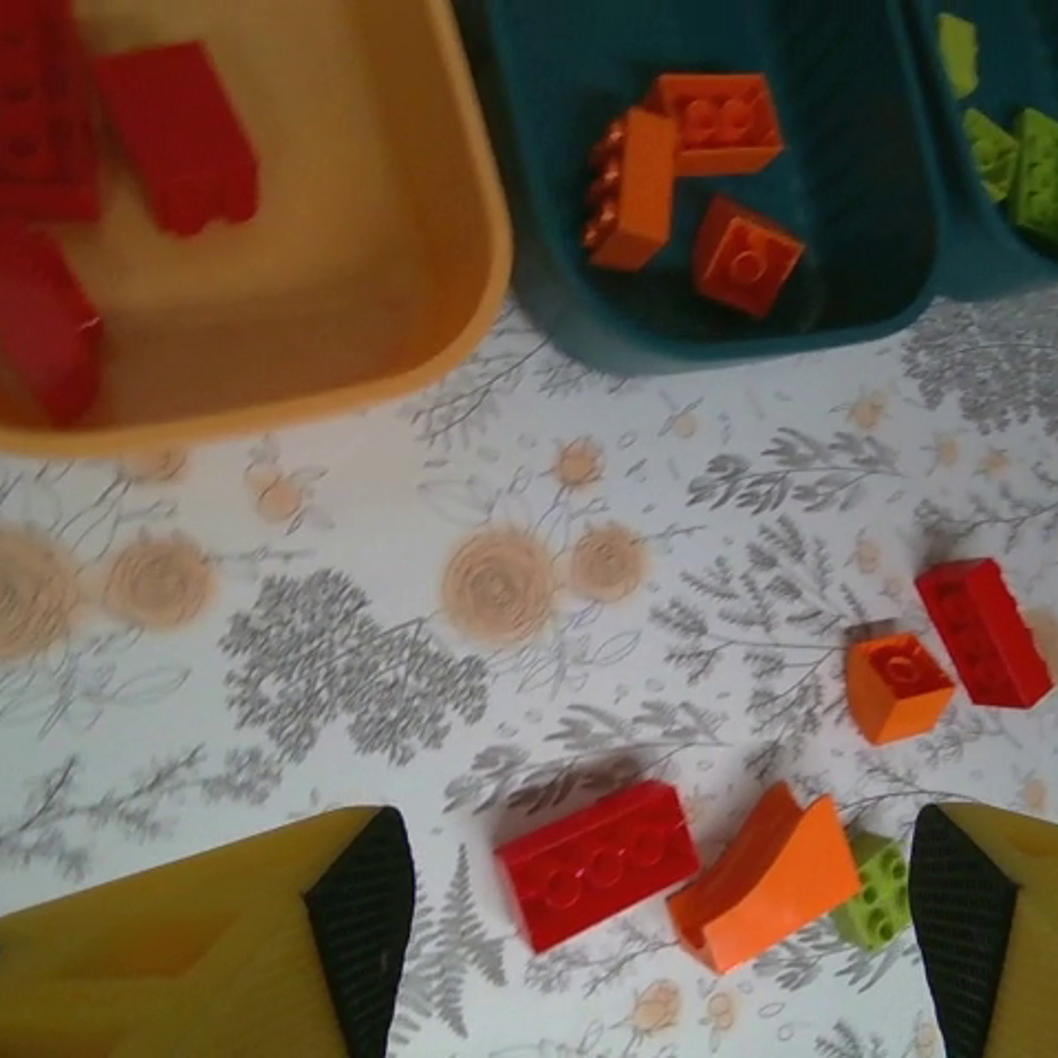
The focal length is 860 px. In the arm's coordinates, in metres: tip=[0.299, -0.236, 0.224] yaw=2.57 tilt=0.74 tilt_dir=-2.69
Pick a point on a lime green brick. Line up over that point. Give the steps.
Lime green brick: at (880, 889)
Going straight down, the gripper lands at: (382, 728)
Gap right in the picture: about 0.184 m
Gap up in the picture: about -0.067 m
Picture right, in the arm's axes = (cos(yaw), sin(yaw)) = (cos(2.57), sin(2.57)) = (-0.841, 0.541)
Picture up, in the arm's axes = (-sin(yaw), cos(yaw)) = (-0.541, -0.841)
Move = gap right * picture right + gap up * picture up = 0.184 * (-0.841, 0.541) + (-0.067) * (-0.541, -0.841) = (-0.118, 0.156) m
New position = tip + move = (0.299, -0.236) + (-0.118, 0.156) = (0.181, -0.080) m
Length of the move = sqrt((-0.118)^2 + 0.156^2) = 0.196 m
Lined up before the move (within 0.02 m)? 0.196 >= 0.02, so no
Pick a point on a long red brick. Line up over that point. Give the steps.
Long red brick: at (596, 865)
Going straight down, the gripper lands at: (382, 728)
Gap right in the picture: about 0.067 m
Gap up in the picture: about -0.046 m
Picture right, in the arm's axes = (cos(yaw), sin(yaw)) = (cos(2.57), sin(2.57)) = (-0.841, 0.541)
Picture up, in the arm's axes = (-sin(yaw), cos(yaw)) = (-0.541, -0.841)
Move = gap right * picture right + gap up * picture up = 0.067 * (-0.841, 0.541) + (-0.046) * (-0.541, -0.841) = (-0.031, 0.075) m
New position = tip + move = (0.299, -0.236) + (-0.031, 0.075) = (0.268, -0.161) m
Length of the move = sqrt((-0.031)^2 + 0.075^2) = 0.081 m
Lined up before the move (within 0.02 m)? 0.081 >= 0.02, so no
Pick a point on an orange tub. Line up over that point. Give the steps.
Orange tub: at (483, 254)
Going straight down, the gripper lands at: (382, 728)
Gap right in the picture: about 0.015 m
Gap up in the picture: about 0.139 m
Picture right, in the arm's axes = (cos(yaw), sin(yaw)) = (cos(2.57), sin(2.57)) = (-0.841, 0.541)
Picture up, in the arm's axes = (-sin(yaw), cos(yaw)) = (-0.541, -0.841)
Move = gap right * picture right + gap up * picture up = 0.015 * (-0.841, 0.541) + 0.139 * (-0.541, -0.841) = (-0.088, -0.109) m
New position = tip + move = (0.299, -0.236) + (-0.088, -0.109) = (0.211, -0.345) m
Length of the move = sqrt((-0.088)^2 + (-0.109)^2) = 0.140 m
Lined up before the move (within 0.02 m)? 0.140 >= 0.02, so no
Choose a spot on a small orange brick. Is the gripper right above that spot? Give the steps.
Small orange brick: at (898, 684)
Going straight down, the gripper lands at: (382, 728)
Gap right in the picture: about 0.194 m
Gap up in the picture: about 0.012 m
Picture right, in the arm's axes = (cos(yaw), sin(yaw)) = (cos(2.57), sin(2.57)) = (-0.841, 0.541)
Picture up, in the arm's axes = (-sin(yaw), cos(yaw)) = (-0.541, -0.841)
Move = gap right * picture right + gap up * picture up = 0.194 * (-0.841, 0.541) + 0.012 * (-0.541, -0.841) = (-0.170, 0.095) m
New position = tip + move = (0.299, -0.236) + (-0.170, 0.095) = (0.129, -0.141) m
Length of the move = sqrt((-0.170)^2 + 0.095^2) = 0.195 m
Lined up (within 0.02 m)? 0.195 >= 0.02, so no
